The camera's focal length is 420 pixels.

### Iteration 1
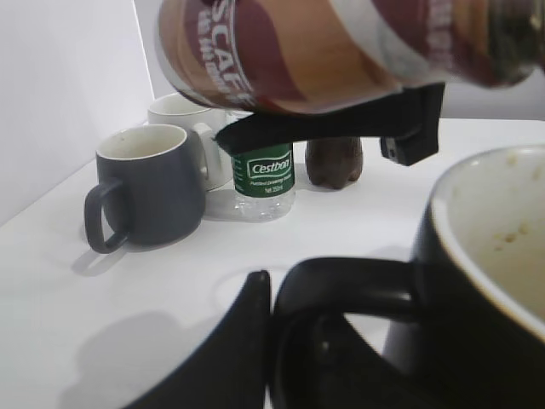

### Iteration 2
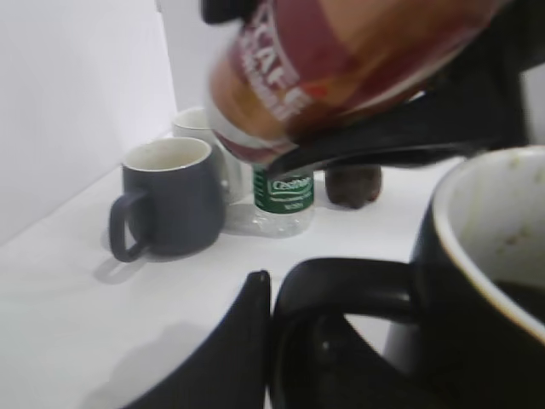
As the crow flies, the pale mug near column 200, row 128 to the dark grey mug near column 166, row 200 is 104 mm.
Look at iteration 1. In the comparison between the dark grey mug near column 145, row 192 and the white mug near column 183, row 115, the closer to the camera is the dark grey mug.
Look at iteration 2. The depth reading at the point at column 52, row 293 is 337 mm.
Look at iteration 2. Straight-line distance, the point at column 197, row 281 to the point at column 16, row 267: 165 mm.
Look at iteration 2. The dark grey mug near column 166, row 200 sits 345 mm from the camera.
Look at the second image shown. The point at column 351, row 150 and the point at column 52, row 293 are 293 mm apart.
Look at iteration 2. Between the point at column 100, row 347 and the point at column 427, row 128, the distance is 255 mm.
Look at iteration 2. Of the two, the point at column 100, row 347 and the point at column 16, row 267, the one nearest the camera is the point at column 100, row 347.
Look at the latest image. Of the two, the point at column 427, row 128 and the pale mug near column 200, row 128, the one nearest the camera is the point at column 427, row 128.
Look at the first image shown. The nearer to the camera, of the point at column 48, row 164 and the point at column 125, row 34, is the point at column 48, row 164.
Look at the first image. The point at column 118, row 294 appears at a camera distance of 318 mm.
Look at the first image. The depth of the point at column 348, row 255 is 342 mm.
